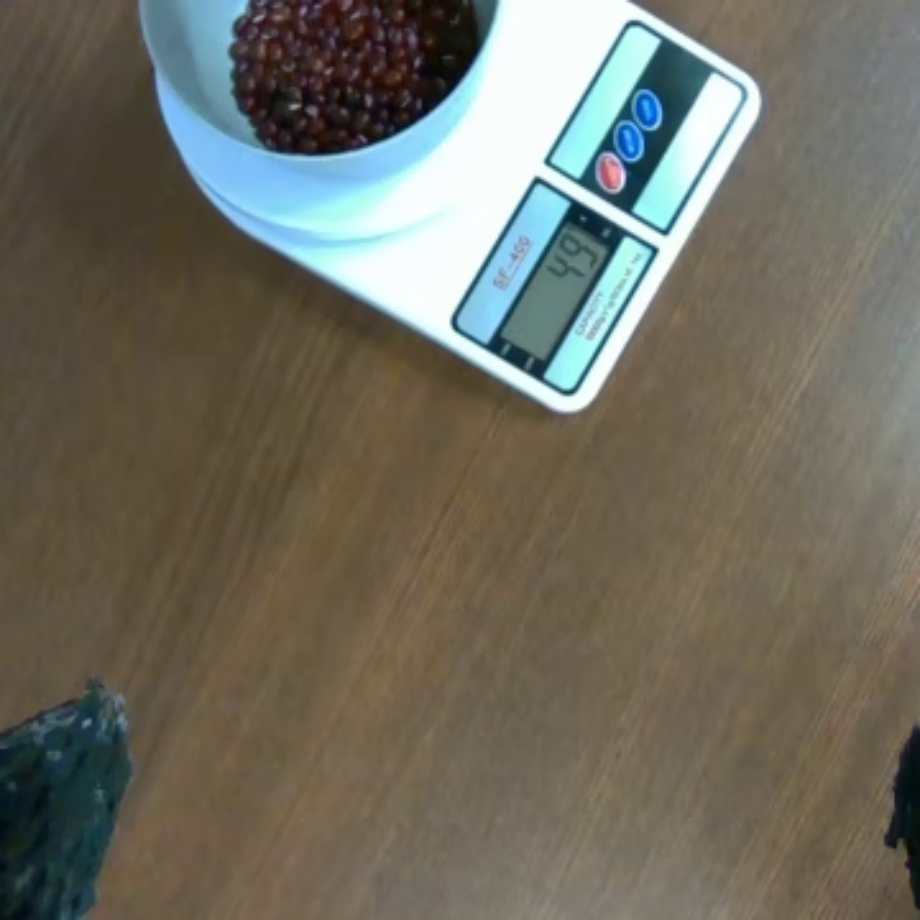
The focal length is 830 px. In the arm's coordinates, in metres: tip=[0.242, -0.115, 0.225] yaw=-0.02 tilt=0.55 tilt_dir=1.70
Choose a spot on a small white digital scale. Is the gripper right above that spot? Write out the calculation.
Small white digital scale: at (509, 244)
Spot straight below the gripper: (573, 601)
Error right in the image ≈ -0.025 m
Error up in the image ≈ 0.138 m
Image right, in the arm's axes = (cos(yaw), sin(yaw)) = (cos(-0.02), sin(-0.02)) = (1.000, -0.020)
Image up, in the arm's axes = (-sin(yaw), cos(yaw)) = (0.020, 1.000)
Move = error right * image right + error up * image up = -0.025 * (1.000, -0.020) + 0.138 * (0.020, 1.000) = (-0.022, 0.139) m
Goal = tip + move = (0.242, -0.115) + (-0.022, 0.139) = (0.220, 0.024) m
Distance to move = sqrt((-0.022)^2 + 0.139^2) = 0.141 m
Lined up (within 0.02 m)? 0.141 >= 0.02, so no
